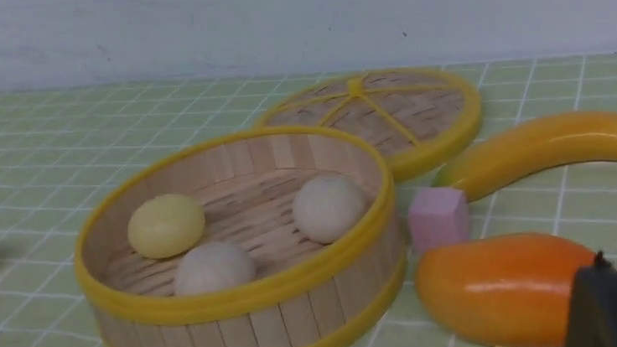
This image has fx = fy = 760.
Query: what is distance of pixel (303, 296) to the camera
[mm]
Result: 452 mm
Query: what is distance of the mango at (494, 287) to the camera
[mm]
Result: 428 mm
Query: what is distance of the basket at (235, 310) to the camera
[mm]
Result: 444 mm
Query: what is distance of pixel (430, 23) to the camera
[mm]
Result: 812 mm
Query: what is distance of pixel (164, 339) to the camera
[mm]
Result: 461 mm
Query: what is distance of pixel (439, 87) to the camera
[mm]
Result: 723 mm
